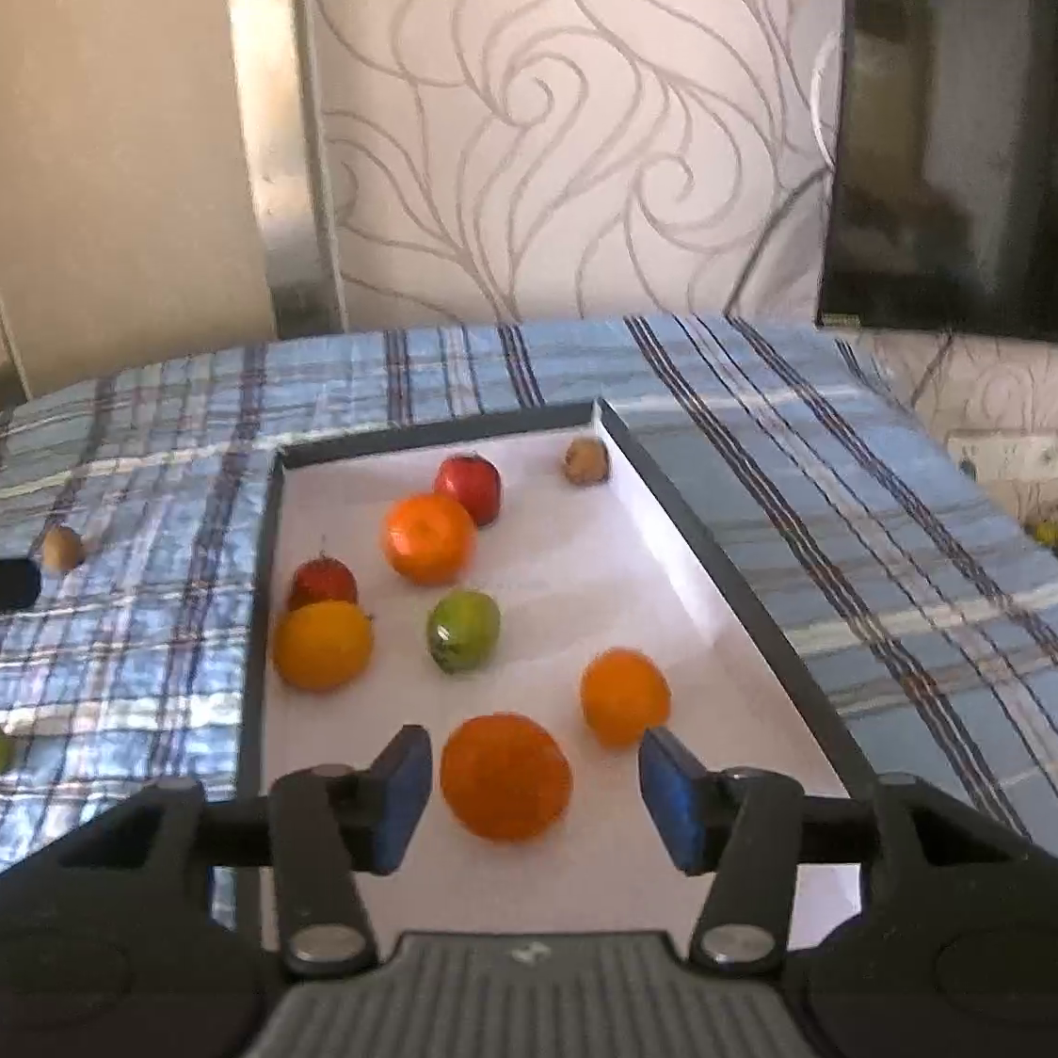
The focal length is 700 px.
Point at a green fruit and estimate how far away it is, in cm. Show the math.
Pixel: (463, 627)
Endpoints: (463, 589), (463, 670)
Apparent size = 670 - 589 = 81 px
Physical size ≈ 3.0 cm
Depth = focal length * physical size / apparent size = 700 * 3.0 / 81 = 25.9 cm
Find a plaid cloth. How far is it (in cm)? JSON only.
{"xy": [975, 669], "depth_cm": 25.1}
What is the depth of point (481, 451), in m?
0.359
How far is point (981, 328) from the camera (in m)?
0.618
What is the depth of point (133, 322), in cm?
53.7
